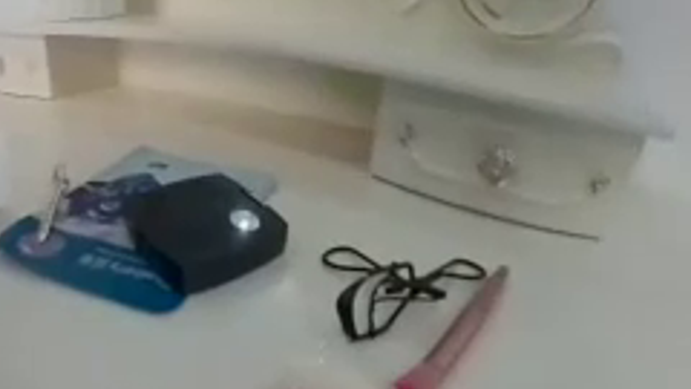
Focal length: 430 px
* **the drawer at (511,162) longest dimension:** 6in.
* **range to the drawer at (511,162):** 10in.
